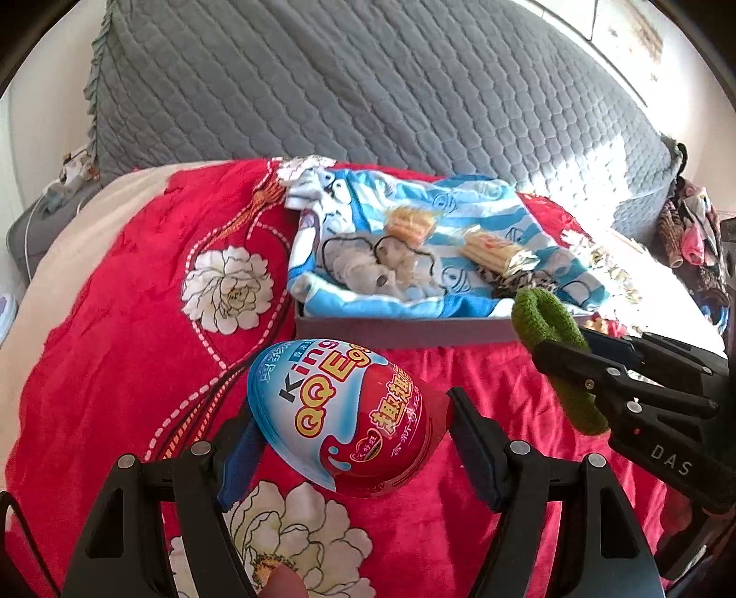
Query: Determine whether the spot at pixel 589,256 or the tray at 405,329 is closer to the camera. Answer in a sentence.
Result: It's the tray at 405,329.
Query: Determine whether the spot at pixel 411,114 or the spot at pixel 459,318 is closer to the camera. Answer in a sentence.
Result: It's the spot at pixel 459,318.
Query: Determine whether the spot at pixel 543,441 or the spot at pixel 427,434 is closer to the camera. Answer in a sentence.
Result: It's the spot at pixel 427,434.
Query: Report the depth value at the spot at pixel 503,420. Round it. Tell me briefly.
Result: Estimated at 19 centimeters.
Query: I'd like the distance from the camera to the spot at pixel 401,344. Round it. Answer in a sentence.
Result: I'd estimate 22 centimeters.
